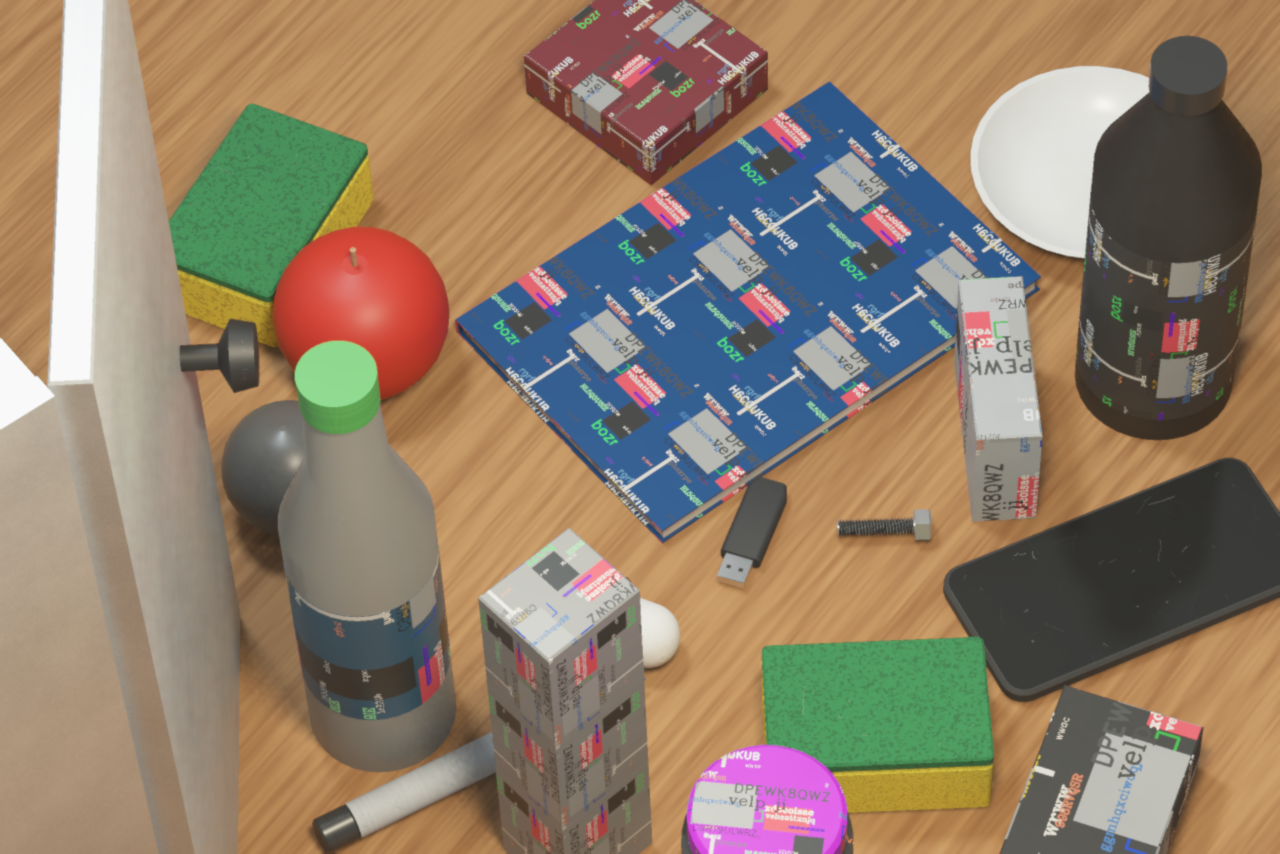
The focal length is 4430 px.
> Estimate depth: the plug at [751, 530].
Approximately 184 cm
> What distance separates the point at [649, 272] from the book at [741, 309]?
Approximately 4 cm
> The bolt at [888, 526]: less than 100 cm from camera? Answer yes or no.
No
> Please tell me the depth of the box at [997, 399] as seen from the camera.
Approximately 181 cm
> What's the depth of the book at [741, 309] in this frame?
Approximately 191 cm
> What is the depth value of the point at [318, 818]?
Approximately 176 cm
